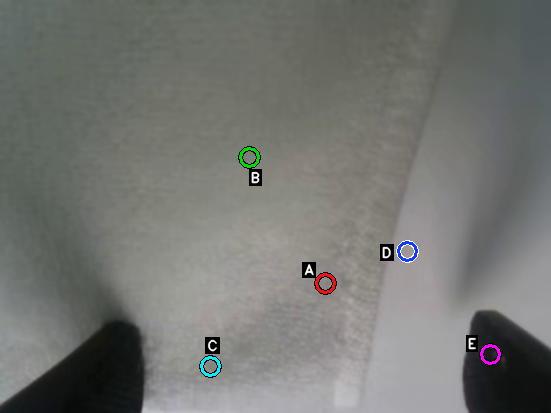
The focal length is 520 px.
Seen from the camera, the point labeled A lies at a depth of 12 cm.
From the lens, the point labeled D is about 12 cm away.
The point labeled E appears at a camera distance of 10 cm.
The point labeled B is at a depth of 10 cm.
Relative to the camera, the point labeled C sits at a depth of 13 cm.
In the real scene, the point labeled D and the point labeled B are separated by 4 cm, point to point.
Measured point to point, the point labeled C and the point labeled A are 4 cm apart.
